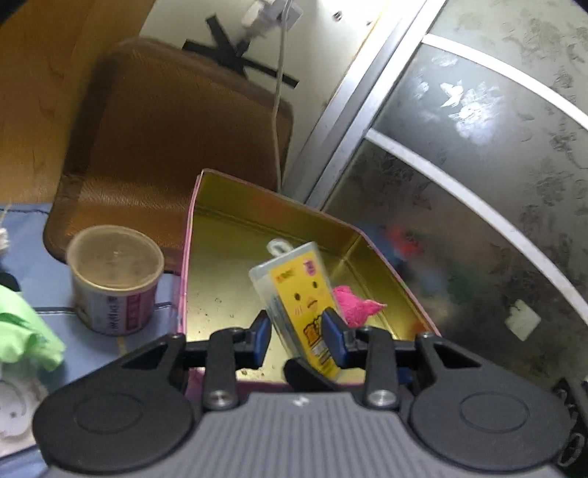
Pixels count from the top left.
farther one between the gold-lined pink tin at pixel (235, 209) and the brown cushion at pixel (176, 139): the gold-lined pink tin
3D distance between the lidded can at pixel (115, 279) and the gold-lined pink tin at pixel (235, 209): 0.244 metres
camera range to pixel (353, 335): 0.107 metres
